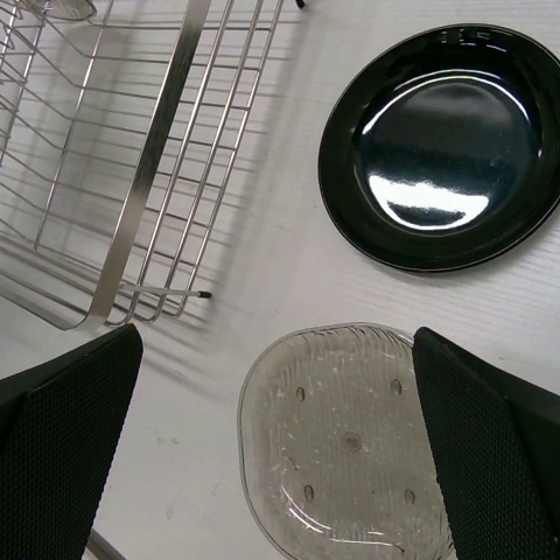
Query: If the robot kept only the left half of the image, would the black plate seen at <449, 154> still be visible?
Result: no
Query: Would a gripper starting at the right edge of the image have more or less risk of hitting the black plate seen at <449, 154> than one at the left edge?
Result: more
